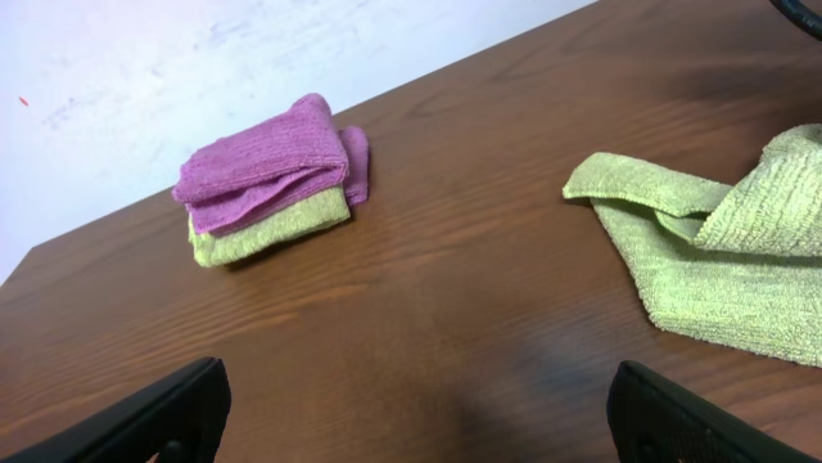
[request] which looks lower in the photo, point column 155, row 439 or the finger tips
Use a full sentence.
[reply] In the photo, point column 155, row 439 appears lower than the finger tips.
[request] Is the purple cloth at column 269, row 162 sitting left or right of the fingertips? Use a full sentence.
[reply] To line up with the purple cloth at column 269, row 162, the gripper must shift left.
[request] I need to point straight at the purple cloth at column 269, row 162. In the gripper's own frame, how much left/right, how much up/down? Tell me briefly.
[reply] You'd move 12.4 cm left and 3.1 cm down.
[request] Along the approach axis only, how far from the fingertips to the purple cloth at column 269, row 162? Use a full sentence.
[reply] In the gripper's forward direction, the gap from the tips to the purple cloth at column 269, row 162 measures 27.4 cm.
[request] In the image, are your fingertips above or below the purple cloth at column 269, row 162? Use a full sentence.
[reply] The fingertips appear below the purple cloth at column 269, row 162 in the image.
